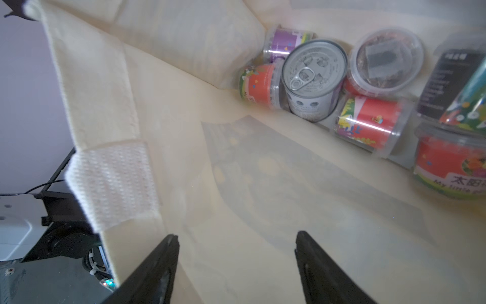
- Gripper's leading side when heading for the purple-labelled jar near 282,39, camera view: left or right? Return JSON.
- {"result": "right"}
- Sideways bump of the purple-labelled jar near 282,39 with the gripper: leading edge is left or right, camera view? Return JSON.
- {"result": "right"}
